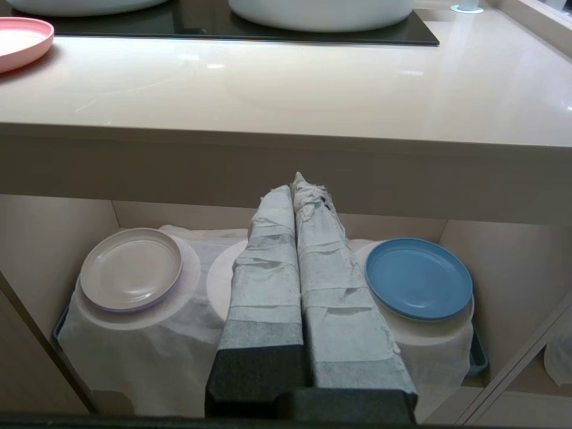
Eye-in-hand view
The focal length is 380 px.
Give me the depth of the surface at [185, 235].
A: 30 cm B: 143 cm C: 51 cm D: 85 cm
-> D
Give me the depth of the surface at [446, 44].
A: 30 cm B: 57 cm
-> B
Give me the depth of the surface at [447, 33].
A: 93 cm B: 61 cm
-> B
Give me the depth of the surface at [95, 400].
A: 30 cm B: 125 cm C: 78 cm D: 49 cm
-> C
